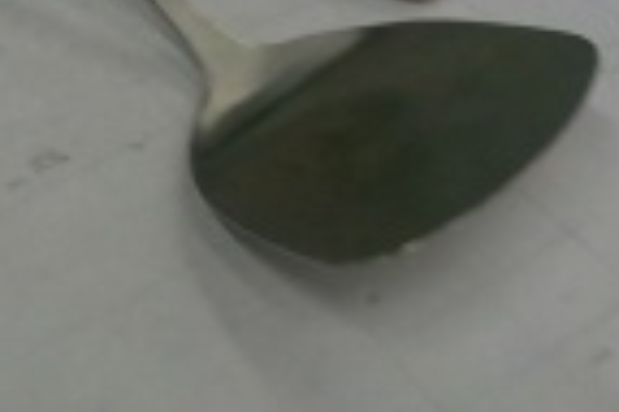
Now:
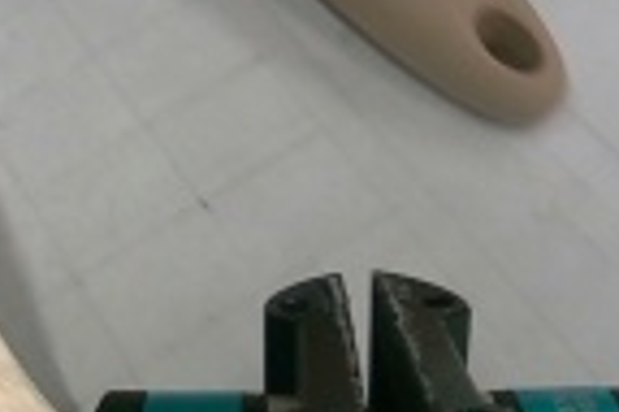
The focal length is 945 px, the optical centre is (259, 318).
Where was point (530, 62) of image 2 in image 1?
out of view
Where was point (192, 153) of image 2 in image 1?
[215, 18]
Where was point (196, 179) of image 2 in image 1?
[218, 30]
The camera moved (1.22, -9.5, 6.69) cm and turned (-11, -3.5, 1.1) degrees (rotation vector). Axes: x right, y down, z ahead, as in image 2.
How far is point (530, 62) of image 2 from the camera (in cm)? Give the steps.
In image 1: out of view, so can't triangulate
Estimated depth: about 14.6 cm
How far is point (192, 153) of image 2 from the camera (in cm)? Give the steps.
In image 1: (215, 18)
Lens distortion: small
Without the rotation = (215, 18) rotated by (11, 3.5, -1.1) degrees = (264, -197)
Disparity in y = -197 - 153 = -350 px
Pixels from centre = -197 - 318 = -515 px
Depth = (focal length * move down - pixels from centre * move ahead) / disparity = (945 * (-9.5) - (-515) * 6.69) / (-350) = (-8977.5 - (-3445.35)) / (-350) = -5532.15 / (-350) = 15.8 cm
